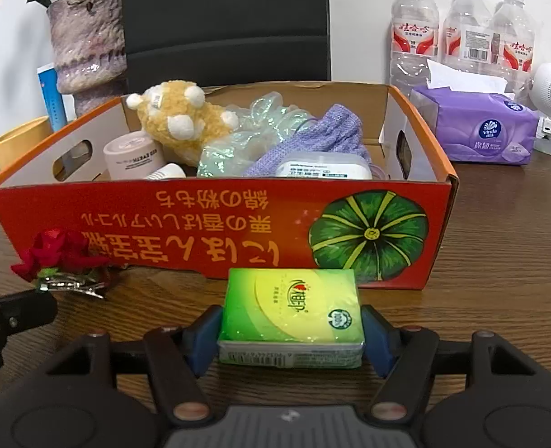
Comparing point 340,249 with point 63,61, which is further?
point 63,61

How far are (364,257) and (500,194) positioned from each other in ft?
0.644

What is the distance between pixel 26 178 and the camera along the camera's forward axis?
9.48 inches

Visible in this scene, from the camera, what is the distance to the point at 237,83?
361 mm

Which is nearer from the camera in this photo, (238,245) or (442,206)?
(442,206)

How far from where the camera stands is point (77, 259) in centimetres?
17.4

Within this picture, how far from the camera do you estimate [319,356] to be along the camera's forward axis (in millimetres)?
125

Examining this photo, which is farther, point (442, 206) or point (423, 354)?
point (442, 206)

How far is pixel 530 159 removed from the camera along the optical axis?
334 mm

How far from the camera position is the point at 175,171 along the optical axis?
0.272m

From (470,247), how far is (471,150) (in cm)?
15.7

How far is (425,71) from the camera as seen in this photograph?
1.153 feet

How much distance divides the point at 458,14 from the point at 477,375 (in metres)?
0.454

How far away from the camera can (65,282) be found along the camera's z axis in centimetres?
16.8

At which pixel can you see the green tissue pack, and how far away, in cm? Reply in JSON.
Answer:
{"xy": [291, 309], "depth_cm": 13.6}

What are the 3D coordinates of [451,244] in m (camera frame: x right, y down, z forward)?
(0.123, 0.014, 0.212)

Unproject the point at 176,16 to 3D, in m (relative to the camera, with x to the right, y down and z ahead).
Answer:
(-0.118, -0.242, 0.327)

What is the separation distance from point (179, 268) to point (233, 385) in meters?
0.086
